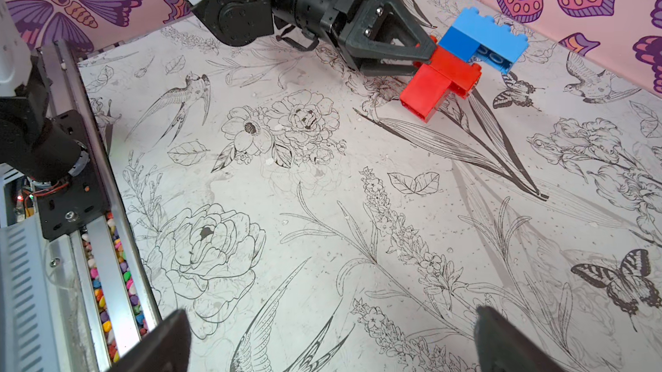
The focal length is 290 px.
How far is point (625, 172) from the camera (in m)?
0.37
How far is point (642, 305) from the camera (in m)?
0.29
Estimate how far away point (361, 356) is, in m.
0.28
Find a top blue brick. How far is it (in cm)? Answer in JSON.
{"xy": [474, 37], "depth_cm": 26.0}
